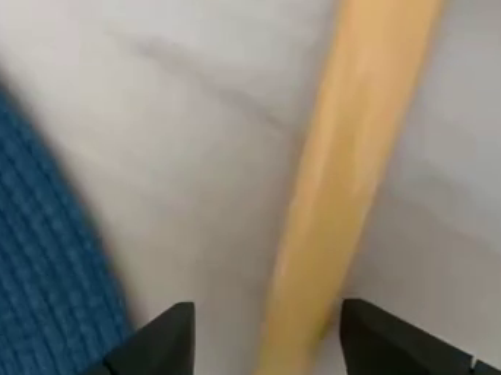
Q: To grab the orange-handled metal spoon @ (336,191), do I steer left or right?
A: right
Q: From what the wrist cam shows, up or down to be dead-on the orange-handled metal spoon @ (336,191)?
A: up
